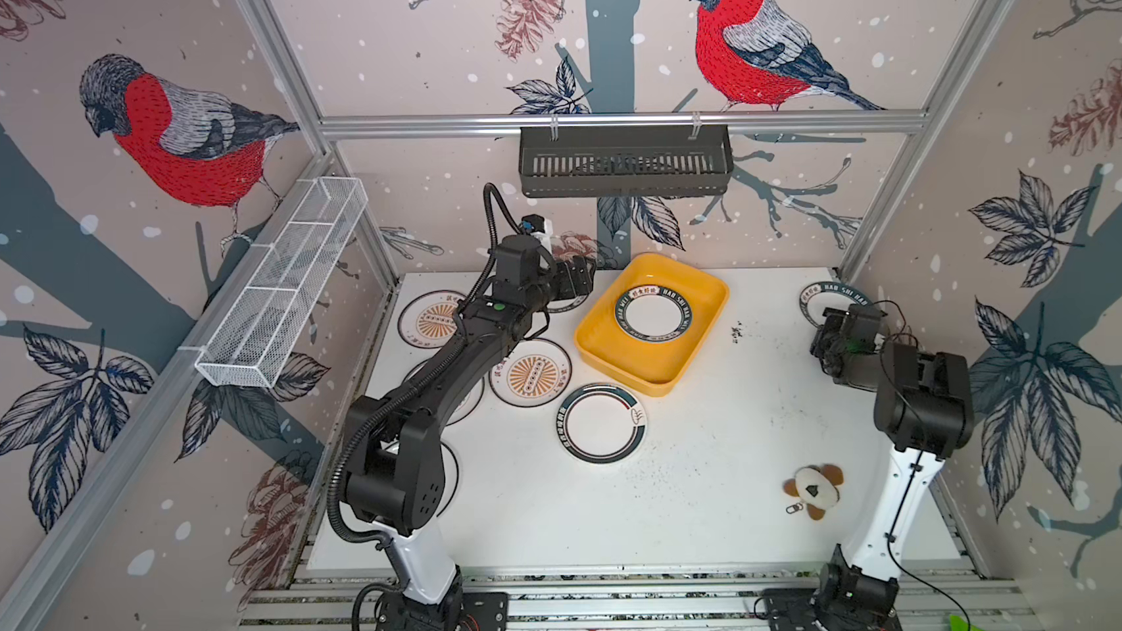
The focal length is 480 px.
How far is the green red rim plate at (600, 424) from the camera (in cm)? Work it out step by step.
Opposite edges: (553, 424), (648, 424)
True size ≈ 18.8 cm
Apparent size = 648 − 553 = 95 px
Depth = focal length × true size ÷ apparent size = 480 × 18.8 ÷ 95 = 95.0 cm
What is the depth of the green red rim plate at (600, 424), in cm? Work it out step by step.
Opposite edges: (600, 383), (600, 464)
True size ≈ 16.7 cm
Apparent size = 464 − 383 = 81 px
Depth = focal length × true size ÷ apparent size = 480 × 16.7 ÷ 81 = 99.0 cm
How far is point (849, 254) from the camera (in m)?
1.21
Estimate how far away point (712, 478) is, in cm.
88.5
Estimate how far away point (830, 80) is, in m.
0.91
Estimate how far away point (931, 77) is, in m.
0.89
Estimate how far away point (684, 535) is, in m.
0.83
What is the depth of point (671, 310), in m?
1.13
